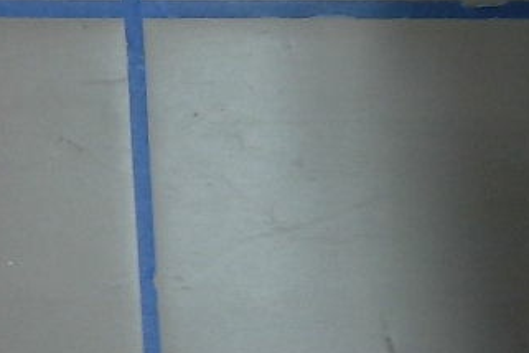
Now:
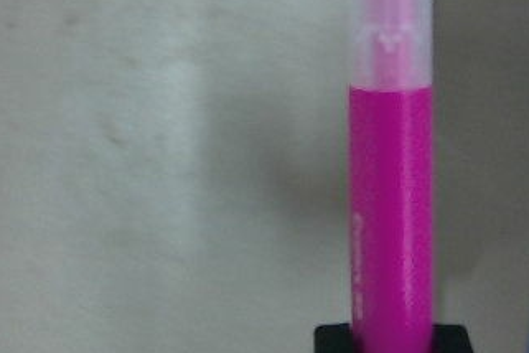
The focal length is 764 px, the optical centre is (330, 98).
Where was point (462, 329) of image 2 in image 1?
on the gripper
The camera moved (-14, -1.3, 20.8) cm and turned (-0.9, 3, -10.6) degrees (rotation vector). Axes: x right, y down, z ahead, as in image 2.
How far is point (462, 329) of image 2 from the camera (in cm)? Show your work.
Match in image 1: it moves with the camera, so can't triangulate
Depth ≈ 15.4 cm
